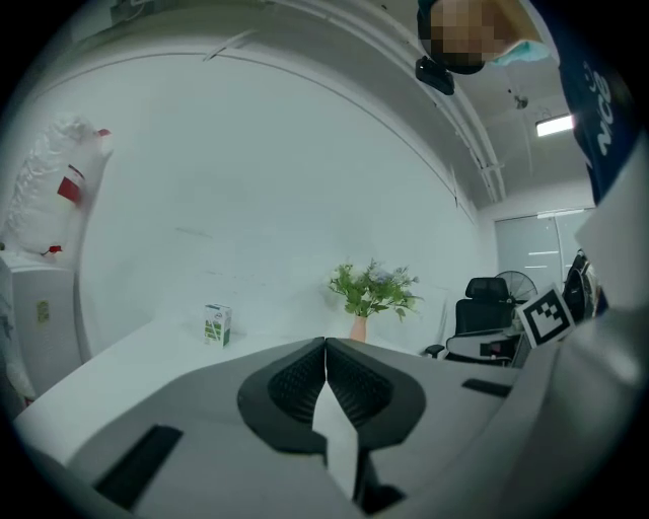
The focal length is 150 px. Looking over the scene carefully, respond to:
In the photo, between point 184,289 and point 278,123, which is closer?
point 184,289

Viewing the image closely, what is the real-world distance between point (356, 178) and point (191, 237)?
2.410 feet

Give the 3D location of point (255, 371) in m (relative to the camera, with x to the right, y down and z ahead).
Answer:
(-0.033, 0.053, 0.061)

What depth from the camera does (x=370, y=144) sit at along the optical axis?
2.527 ft

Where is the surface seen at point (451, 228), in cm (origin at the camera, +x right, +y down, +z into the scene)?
(127.7, -33.1, 124.1)

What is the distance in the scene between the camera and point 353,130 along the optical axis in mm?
717

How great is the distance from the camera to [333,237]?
0.617 meters

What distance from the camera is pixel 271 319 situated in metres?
0.496

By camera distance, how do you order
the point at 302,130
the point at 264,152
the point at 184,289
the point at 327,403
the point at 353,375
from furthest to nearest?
the point at 302,130 > the point at 264,152 > the point at 184,289 > the point at 327,403 > the point at 353,375

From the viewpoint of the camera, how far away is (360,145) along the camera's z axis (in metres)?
0.729

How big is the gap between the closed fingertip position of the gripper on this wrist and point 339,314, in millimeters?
536

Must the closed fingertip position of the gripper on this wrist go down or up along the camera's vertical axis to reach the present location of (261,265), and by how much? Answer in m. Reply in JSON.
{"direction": "up", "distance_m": 0.042}

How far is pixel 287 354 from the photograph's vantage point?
81 millimetres

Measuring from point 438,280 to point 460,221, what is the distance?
40.90 inches

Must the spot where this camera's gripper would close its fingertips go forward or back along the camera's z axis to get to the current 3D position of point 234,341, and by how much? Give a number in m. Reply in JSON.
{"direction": "forward", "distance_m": 0.281}

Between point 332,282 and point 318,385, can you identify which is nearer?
point 318,385

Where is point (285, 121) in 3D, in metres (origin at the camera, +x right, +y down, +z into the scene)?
(-0.171, -0.639, 0.538)

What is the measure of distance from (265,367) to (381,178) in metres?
0.962

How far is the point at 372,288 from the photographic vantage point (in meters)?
0.457

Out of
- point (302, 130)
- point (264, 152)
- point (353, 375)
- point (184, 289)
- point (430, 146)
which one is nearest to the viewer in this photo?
point (353, 375)

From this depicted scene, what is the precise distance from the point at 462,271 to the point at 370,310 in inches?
65.04

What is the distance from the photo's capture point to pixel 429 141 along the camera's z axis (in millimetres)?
1313

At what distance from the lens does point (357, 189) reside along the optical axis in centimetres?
69.1

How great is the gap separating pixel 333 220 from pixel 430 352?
3.563ft

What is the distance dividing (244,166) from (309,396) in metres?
0.644

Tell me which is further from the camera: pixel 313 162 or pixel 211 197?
pixel 313 162

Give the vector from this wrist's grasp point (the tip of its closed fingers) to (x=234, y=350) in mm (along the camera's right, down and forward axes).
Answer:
(-246, 185, 234)
